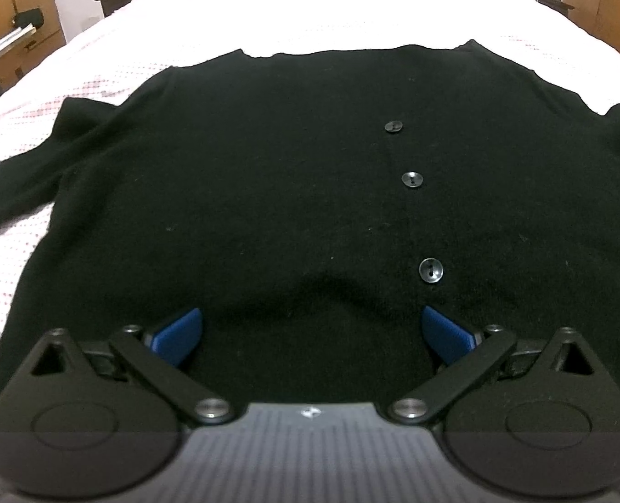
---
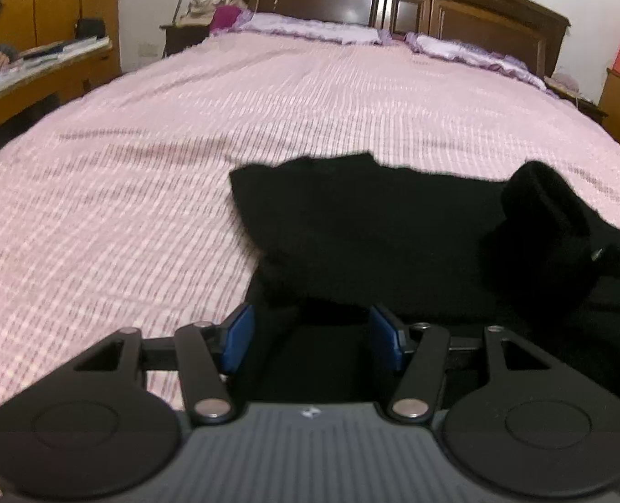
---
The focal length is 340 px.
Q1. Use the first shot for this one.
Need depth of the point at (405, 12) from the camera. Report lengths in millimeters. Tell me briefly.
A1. It's 418 millimetres away.

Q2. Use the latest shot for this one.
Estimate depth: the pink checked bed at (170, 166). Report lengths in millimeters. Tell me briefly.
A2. 341 millimetres or so.

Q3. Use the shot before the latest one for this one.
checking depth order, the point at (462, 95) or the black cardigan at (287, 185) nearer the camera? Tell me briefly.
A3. Looks like the black cardigan at (287, 185).

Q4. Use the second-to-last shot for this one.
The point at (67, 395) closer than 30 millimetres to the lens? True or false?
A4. False.

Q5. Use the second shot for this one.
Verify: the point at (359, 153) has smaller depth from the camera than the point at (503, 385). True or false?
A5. False.

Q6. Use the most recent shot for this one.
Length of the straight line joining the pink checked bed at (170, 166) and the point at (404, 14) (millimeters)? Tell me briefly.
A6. Somewhere around 1898 millimetres.

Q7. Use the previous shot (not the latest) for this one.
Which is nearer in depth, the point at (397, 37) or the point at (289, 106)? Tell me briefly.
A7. It's the point at (289, 106).

